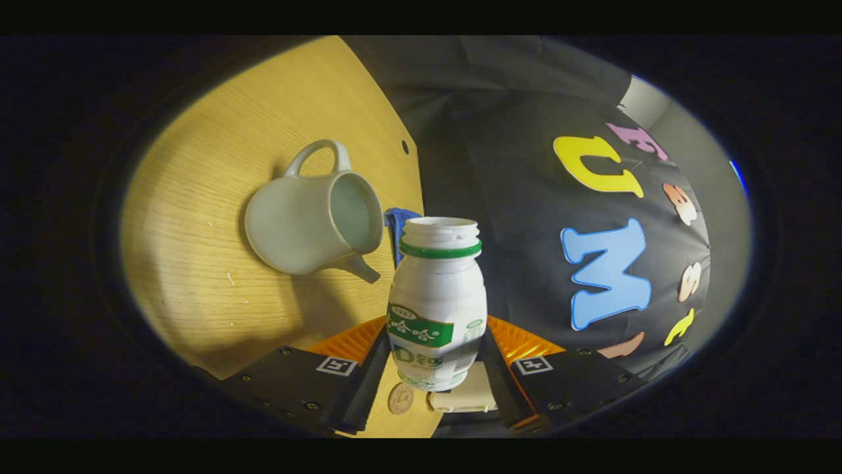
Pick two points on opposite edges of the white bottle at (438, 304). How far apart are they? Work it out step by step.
Real size: about 5.3 cm
Endpoints: (387, 304), (487, 304)
Apparent size = 487 - 387 = 100 px
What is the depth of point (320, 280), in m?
0.18
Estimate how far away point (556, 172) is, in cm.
49.1
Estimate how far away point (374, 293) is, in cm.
26.5
